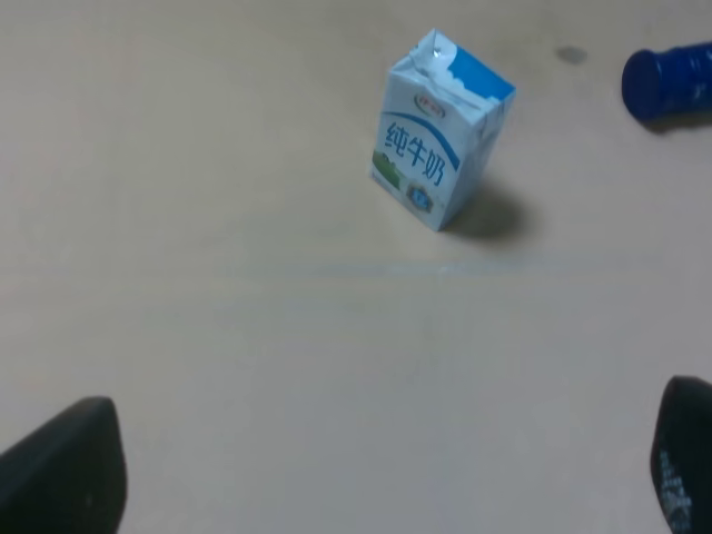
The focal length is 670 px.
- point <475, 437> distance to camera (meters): 0.39
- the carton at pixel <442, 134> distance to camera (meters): 0.39
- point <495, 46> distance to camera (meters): 0.54
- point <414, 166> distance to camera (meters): 0.42
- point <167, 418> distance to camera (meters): 0.38
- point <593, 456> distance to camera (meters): 0.39
